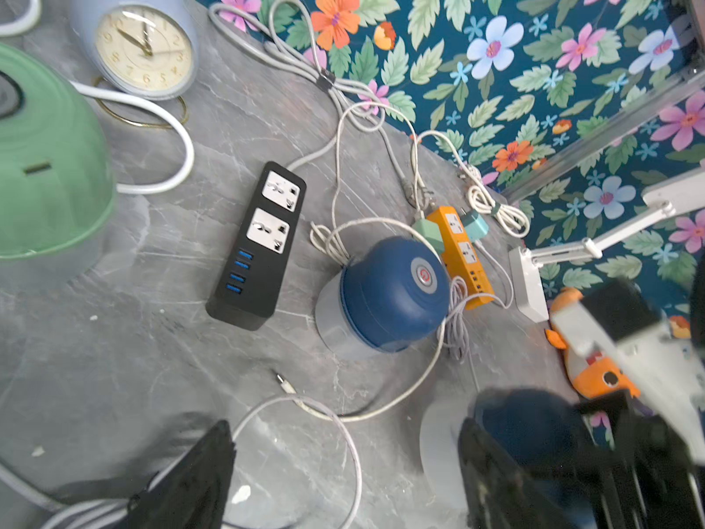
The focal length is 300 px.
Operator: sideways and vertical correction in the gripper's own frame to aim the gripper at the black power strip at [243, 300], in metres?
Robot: Shift 0.084 m to the left and 0.039 m down.
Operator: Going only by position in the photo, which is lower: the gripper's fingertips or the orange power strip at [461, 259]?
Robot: The gripper's fingertips are lower in the photo.
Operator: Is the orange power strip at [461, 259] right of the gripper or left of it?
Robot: The answer is right.
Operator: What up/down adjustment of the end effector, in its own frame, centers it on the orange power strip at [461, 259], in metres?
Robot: It's 0.109 m down in the gripper's frame.
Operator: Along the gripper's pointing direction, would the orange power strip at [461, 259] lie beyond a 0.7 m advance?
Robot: no
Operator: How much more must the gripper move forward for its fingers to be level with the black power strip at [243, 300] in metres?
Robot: 0.133 m forward.
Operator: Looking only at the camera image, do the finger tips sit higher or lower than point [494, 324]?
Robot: In the camera image, the finger tips appear lower than point [494, 324].
